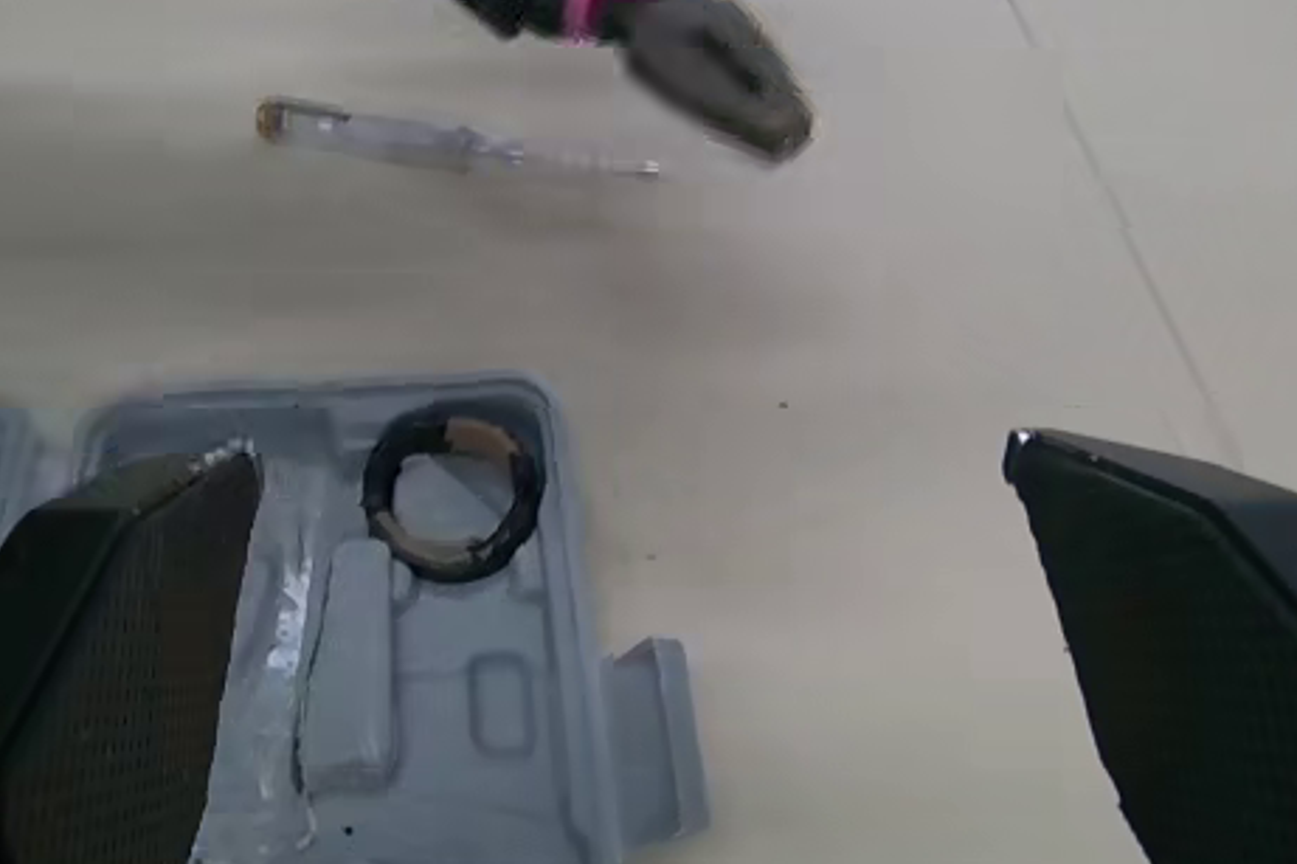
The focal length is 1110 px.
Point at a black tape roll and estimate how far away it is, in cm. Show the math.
Location: (431, 432)
Endpoints: (383, 436), (517, 548)
Size in pixels = sqrt((517 - 383)^2 + (548 - 436)^2) = 175 px
Real size ≈ 4.6 cm
Depth = focal length * real size / size in pixels = 1110 * 4.6 / 175 = 29.2 cm
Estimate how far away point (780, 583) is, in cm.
28.6
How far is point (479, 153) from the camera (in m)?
0.38
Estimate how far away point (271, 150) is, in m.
0.38
